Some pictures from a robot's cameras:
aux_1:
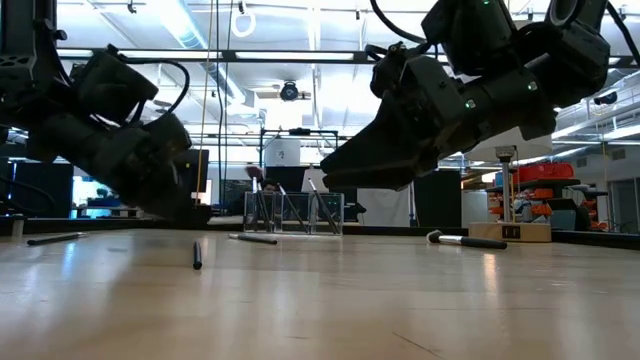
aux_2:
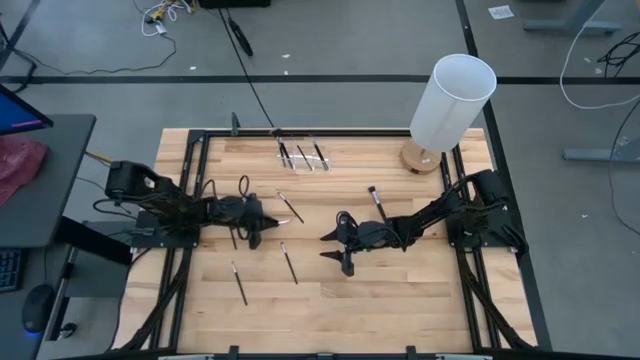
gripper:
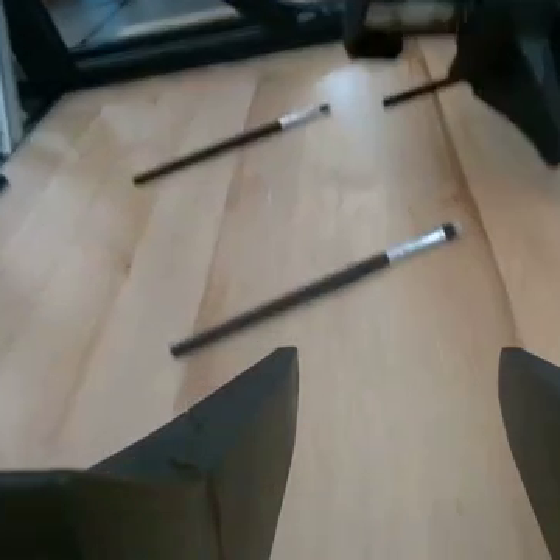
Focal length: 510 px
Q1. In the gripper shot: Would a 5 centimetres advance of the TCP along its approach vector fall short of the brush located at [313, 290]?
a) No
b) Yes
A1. b

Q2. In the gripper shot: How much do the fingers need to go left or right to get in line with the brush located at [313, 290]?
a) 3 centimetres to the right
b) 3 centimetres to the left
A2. b

